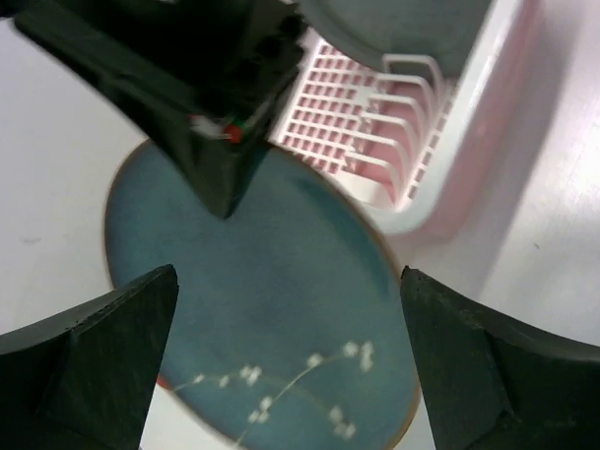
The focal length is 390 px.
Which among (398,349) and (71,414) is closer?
(71,414)

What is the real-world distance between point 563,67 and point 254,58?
35.5cm

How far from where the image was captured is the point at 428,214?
0.853ft

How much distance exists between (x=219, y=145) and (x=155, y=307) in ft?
0.25

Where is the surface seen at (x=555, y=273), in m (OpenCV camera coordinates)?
(0.222, 0.042, 0.328)

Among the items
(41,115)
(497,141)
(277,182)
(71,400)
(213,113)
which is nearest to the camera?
(71,400)

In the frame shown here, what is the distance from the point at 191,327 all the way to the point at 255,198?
0.12 metres

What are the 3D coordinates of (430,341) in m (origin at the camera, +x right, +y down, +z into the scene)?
(0.039, 0.035, 0.116)

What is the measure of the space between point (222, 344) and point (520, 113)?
1.149 feet

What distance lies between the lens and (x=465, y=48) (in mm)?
377

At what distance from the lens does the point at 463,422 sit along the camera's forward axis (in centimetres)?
9.2

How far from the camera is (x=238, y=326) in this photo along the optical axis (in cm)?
24.7

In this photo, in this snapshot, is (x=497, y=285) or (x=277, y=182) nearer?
(x=277, y=182)

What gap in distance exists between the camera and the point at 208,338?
26.1 cm

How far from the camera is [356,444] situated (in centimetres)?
22.2

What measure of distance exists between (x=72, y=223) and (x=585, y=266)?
67.3 cm

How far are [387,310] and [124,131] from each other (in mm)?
591

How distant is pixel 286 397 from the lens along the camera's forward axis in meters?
0.24

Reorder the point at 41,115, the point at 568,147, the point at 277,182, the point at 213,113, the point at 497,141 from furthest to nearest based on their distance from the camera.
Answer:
the point at 41,115
the point at 497,141
the point at 568,147
the point at 277,182
the point at 213,113

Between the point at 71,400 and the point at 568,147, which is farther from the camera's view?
the point at 568,147

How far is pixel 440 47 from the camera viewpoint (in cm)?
38.8

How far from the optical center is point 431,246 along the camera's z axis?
0.40m

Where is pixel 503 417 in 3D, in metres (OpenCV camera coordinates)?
(0.040, 0.038, 0.074)
